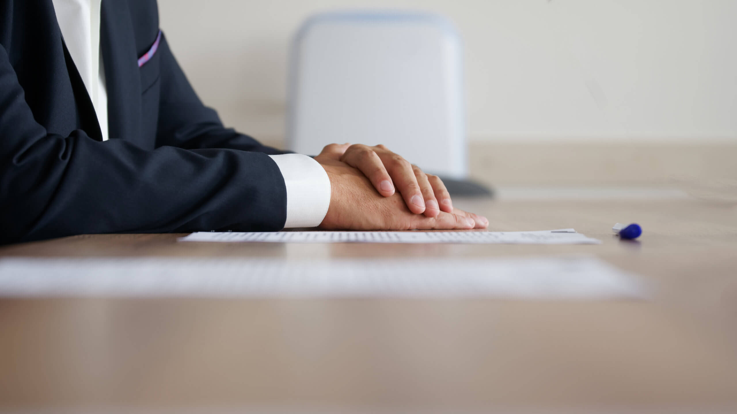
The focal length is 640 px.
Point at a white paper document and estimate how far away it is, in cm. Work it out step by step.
Location: (403, 237)
Opposite edges: (182, 237), (598, 240)
Apparent size = sqrt((598 - 182)**2 + (240 - 237)**2) = 416 px
Real size ~ 34.2 cm
Depth = focal length * real size / apparent size = 640 * 34.2 / 416 = 52.6 cm
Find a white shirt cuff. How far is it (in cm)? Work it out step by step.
Location: (304, 189)
Opposite edges: (295, 154), (312, 226)
Apparent size = sqrt((312 - 295)**2 + (226 - 154)**2) = 74 px
Real size ~ 6.5 cm
Depth = focal length * real size / apparent size = 640 * 6.5 / 74 = 56.2 cm
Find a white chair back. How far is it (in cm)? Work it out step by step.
Location: (379, 87)
Opposite edges: (291, 59), (463, 115)
Apparent size = sqrt((463 - 291)**2 + (115 - 59)**2) = 181 px
Real size ~ 42.8 cm
Depth = focal length * real size / apparent size = 640 * 42.8 / 181 = 151.3 cm
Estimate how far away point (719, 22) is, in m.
1.626
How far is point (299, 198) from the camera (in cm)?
55.8
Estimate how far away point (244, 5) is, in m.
1.580
